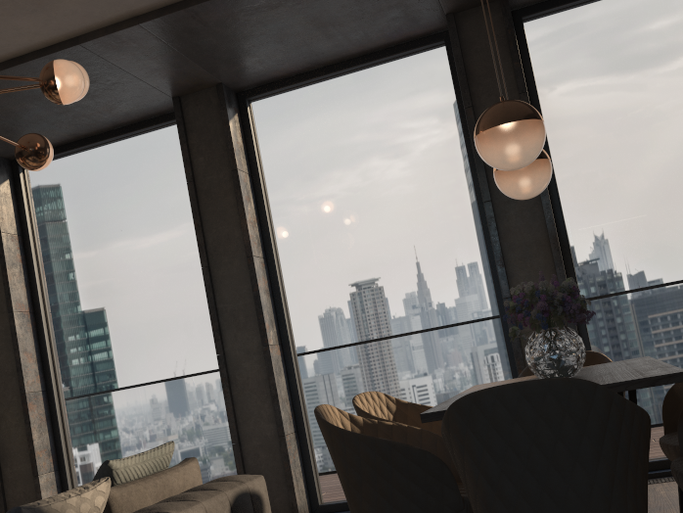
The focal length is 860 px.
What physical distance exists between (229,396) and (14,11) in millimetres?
2695

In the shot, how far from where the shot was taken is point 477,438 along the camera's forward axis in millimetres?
2208

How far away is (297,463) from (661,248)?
105 inches

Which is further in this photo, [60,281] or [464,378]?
[60,281]

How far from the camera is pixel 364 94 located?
233 inches

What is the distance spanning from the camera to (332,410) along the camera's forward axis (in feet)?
10.5

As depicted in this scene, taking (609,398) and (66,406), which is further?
(66,406)

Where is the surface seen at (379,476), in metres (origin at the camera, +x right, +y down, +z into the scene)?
(0.12, 0.73, 2.83)

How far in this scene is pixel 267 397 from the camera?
18.5 feet

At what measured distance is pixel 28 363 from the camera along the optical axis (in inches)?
245

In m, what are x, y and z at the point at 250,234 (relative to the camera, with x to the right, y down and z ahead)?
(-0.61, -0.15, 5.76)

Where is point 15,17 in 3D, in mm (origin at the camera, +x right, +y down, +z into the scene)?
(-1701, -1245, 4495)

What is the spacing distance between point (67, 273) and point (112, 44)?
7.00 ft

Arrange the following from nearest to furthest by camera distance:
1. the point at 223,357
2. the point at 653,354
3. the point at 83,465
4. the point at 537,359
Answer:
the point at 537,359
the point at 653,354
the point at 223,357
the point at 83,465

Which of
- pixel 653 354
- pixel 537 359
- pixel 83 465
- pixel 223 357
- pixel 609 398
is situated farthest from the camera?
pixel 83 465

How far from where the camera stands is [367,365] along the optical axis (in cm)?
577

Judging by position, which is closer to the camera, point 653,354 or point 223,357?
point 653,354

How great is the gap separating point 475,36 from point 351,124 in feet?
3.25

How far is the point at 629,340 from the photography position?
5.35 meters

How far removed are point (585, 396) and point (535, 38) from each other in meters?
3.98

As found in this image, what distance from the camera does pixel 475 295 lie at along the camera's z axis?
5620 mm

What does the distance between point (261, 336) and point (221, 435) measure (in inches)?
34.2

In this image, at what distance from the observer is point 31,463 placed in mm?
6043
